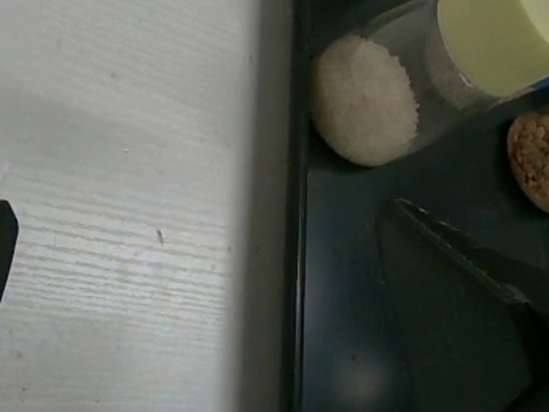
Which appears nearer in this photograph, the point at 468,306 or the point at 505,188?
the point at 468,306

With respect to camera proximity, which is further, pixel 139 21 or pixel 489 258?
pixel 139 21

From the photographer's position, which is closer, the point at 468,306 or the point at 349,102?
the point at 468,306

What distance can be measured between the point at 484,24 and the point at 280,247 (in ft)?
0.376

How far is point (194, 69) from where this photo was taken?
25.6cm

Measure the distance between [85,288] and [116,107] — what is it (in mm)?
69

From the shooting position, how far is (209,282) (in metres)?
0.237

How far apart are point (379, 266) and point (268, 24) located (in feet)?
0.401

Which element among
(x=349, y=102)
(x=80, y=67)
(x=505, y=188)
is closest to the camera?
(x=80, y=67)

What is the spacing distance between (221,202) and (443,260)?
0.480 feet

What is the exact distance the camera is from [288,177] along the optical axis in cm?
25.0

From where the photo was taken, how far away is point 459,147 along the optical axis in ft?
1.132

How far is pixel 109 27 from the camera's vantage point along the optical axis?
0.773 feet

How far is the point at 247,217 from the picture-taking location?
254 mm

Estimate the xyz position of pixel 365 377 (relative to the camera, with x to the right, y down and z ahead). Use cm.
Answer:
(3.7, 7.0, 26.8)

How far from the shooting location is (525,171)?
14.12 inches

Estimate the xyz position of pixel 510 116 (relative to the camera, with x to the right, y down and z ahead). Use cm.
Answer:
(14.0, -5.4, 38.1)

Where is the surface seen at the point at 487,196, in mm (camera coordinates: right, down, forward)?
(114, -6, 349)

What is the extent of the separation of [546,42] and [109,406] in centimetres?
18.7

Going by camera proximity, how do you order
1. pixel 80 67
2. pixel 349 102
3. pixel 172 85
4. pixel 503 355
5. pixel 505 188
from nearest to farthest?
pixel 503 355, pixel 80 67, pixel 172 85, pixel 349 102, pixel 505 188

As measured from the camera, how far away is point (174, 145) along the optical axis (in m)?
0.241

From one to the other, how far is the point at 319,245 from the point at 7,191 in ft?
0.428

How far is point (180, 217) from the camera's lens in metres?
0.236
